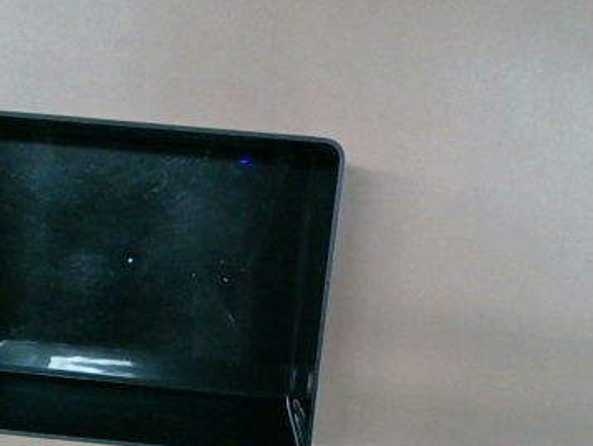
From the lens, pixel (511, 383) is about 584 millimetres away.
From the lens, pixel (161, 397) is about 550 millimetres away.
Relative to the camera, pixel (77, 118) sits at a depth of 481 millimetres.
Along the camera's viewing axis, pixel (512, 85) is 554 millimetres out.
Going straight from pixel (77, 118) to pixel (511, 383) covers 434 millimetres.
Pixel (151, 350) has a depth from the camera of 562 millimetres.
The camera's distance to pixel (361, 140) comes out to 551 millimetres.
